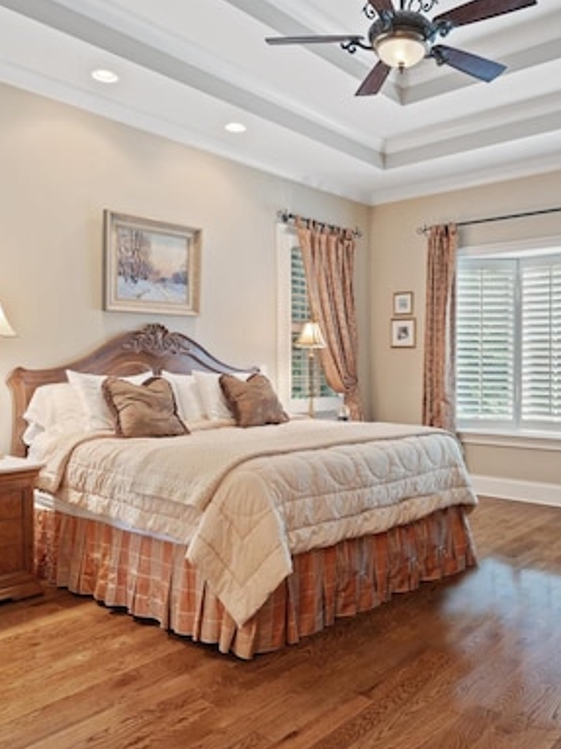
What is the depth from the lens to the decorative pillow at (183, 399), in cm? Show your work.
Edge pixels: (164, 371), (192, 428)
Actual size across the view ≈ 42.5 cm
Apparent size = √((192 − 164)² + (428 − 371)²) = 64 px
Focal length ≈ 650 px
Distance from the camera = focal length × actual size / apparent size = 650 × 42.5 / 64 = 431.6 cm
